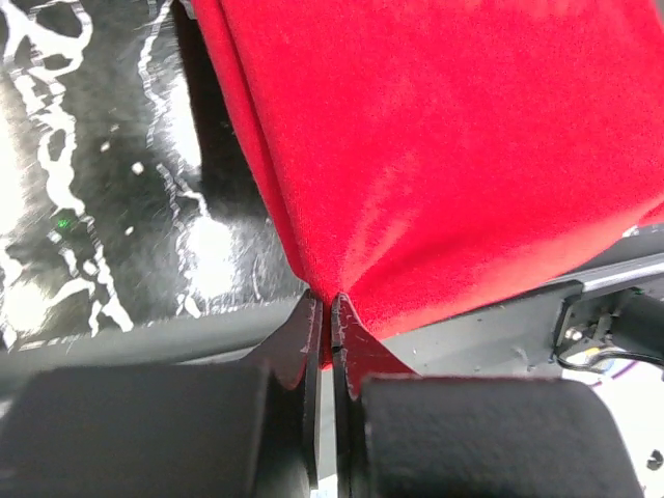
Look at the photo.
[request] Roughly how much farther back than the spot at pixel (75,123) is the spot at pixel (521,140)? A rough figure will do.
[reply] 0.05 meters
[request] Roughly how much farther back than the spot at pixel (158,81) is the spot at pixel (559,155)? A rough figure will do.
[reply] 0.04 meters
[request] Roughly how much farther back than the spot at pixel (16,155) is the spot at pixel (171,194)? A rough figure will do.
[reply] 0.03 meters
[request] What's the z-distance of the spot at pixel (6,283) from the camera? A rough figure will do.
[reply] 0.17 meters
